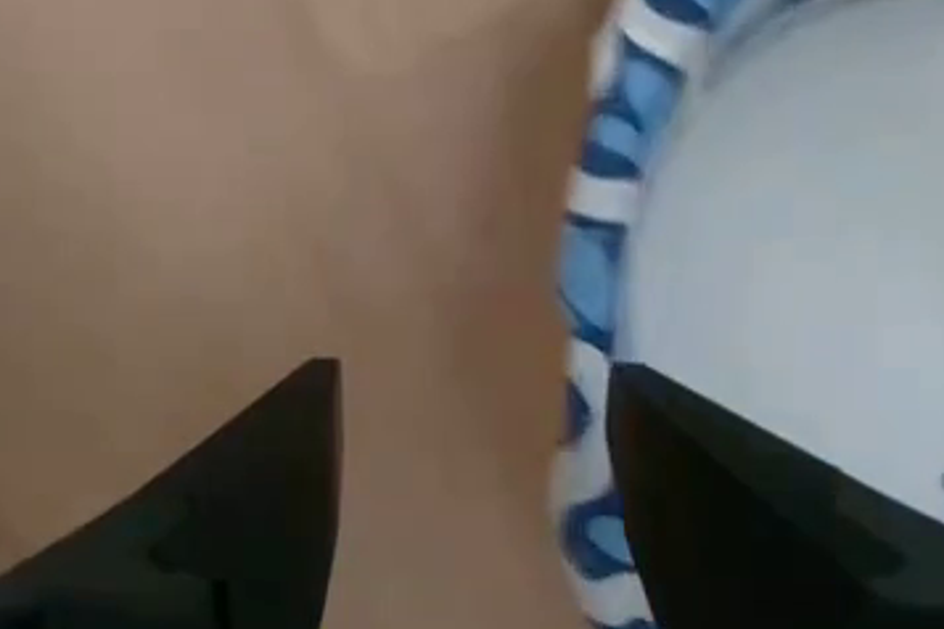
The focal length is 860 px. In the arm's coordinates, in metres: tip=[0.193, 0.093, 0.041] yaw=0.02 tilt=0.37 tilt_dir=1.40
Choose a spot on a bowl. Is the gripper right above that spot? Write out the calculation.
Bowl: at (916, 199)
Spot straight below the gripper: (449, 350)
Error right in the picture ≈ 0.094 m
Error up in the picture ≈ 0.029 m
Picture right, in the arm's axes = (cos(yaw), sin(yaw)) = (cos(0.02), sin(0.02)) = (1.000, 0.020)
Picture up, in the arm's axes = (-sin(yaw), cos(yaw)) = (-0.020, 1.000)
Move = error right · picture right + error up · picture up = 0.094 · (1.000, 0.020) + 0.029 · (-0.020, 1.000) = (0.093, 0.031) m
Target = tip + move = (0.193, 0.093) + (0.093, 0.031) = (0.286, 0.124) m
Distance to move = √(0.093² + 0.031²) = 0.098 m
Lined up (within 0.02 m)? 0.098 ≥ 0.02, so no
